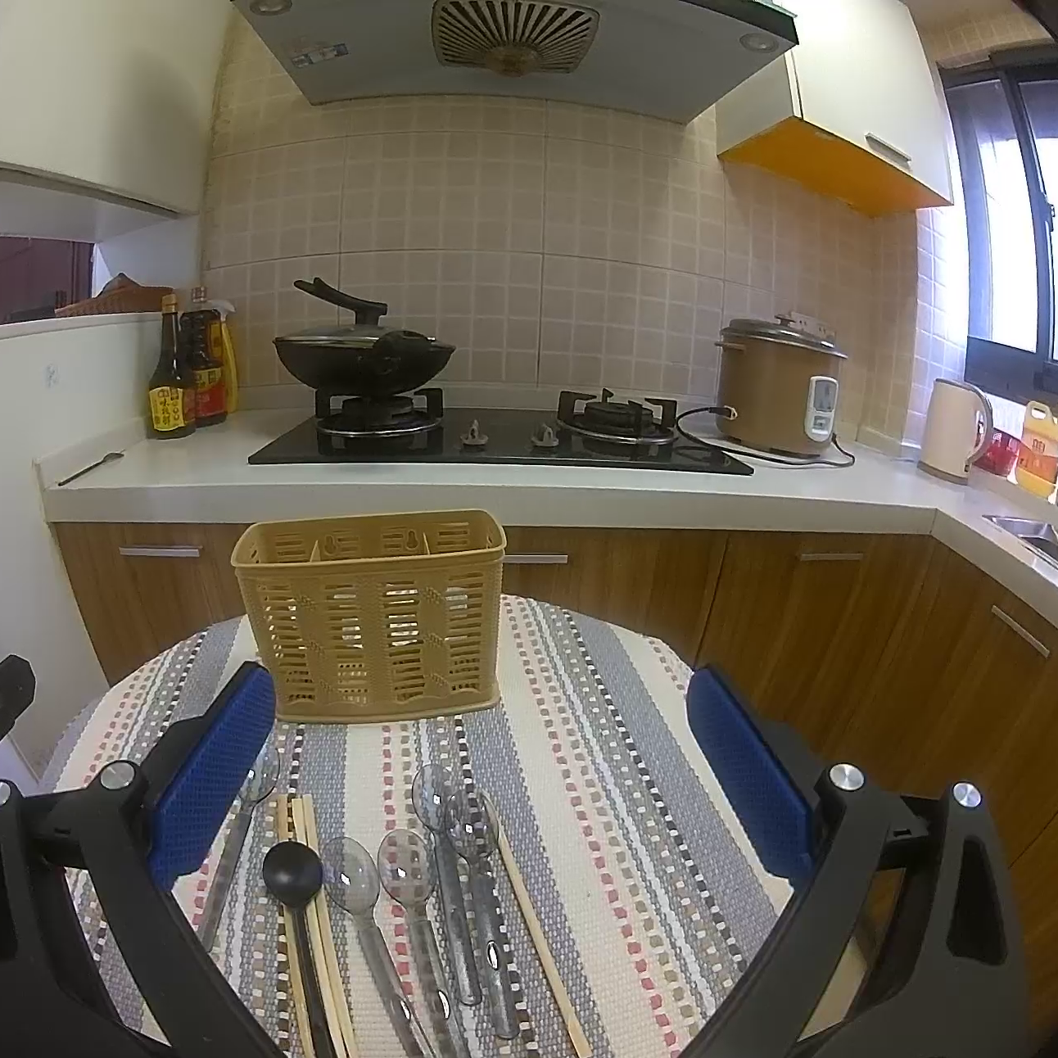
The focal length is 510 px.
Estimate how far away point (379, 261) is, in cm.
98.1
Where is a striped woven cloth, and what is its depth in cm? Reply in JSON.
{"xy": [619, 738], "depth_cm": 35.5}
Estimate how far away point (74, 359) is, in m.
0.58
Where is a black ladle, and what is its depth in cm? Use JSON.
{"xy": [293, 873], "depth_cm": 22.3}
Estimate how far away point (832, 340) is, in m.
1.06
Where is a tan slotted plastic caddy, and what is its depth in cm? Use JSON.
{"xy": [369, 623], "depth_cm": 33.2}
